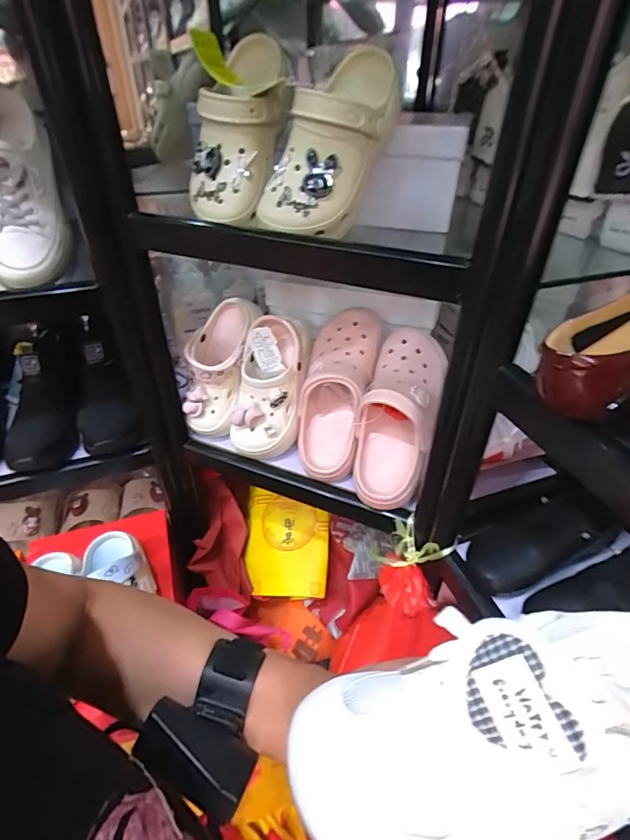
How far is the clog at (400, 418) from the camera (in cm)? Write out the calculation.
Endpoints: (416, 328), (378, 509)
True size ≈ 26.1 cm
Apparent size = √((416 - 378)² + (509 - 328)²) = 185 px
Focal length ≈ 440 px
Distance from the camera = focal length × true size / apparent size = 440 × 26.1 / 185 = 62.1 cm
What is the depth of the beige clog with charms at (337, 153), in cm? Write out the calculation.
Endpoints: (366, 44), (304, 235)
True size ≈ 21.7 cm
Apparent size = √((366 - 304)² + (235 - 44)²) = 201 px
Distance from the camera = focal length × true size / apparent size = 440 × 21.7 / 201 = 47.5 cm
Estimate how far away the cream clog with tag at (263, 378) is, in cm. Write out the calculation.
Endpoints: (286, 318), (255, 459)
True size ≈ 22.6 cm
Apparent size = √((286 - 255)² + (459 - 318)²) = 144 px
Distance from the camera = focal length × true size / apparent size = 440 × 22.6 / 144 = 69.1 cm
